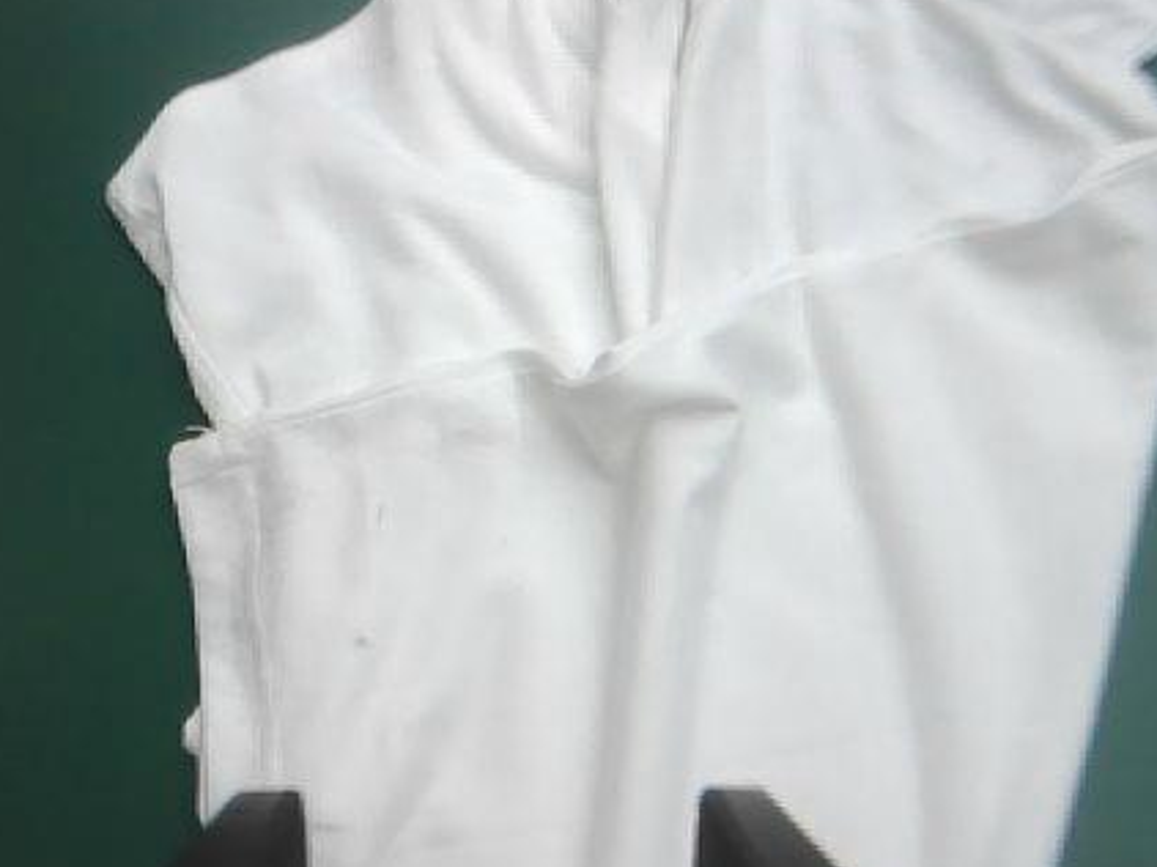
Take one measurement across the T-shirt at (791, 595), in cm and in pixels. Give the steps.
Actual size ~ 24.6 cm
Edges: (196, 595), (1119, 595)
Apparent size = 1119 - 196 = 923 px
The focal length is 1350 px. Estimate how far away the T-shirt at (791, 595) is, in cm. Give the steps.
Depth = focal length * actual size / apparent size = 1350 * 24.6 / 923 = 36.0 cm
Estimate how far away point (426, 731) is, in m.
0.357
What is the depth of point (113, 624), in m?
0.377
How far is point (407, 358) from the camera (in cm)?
38.6
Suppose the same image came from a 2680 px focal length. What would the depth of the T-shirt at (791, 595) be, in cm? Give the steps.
Depth = focal length * actual size / apparent size = 2680 * 24.6 / 923 = 71.4 cm
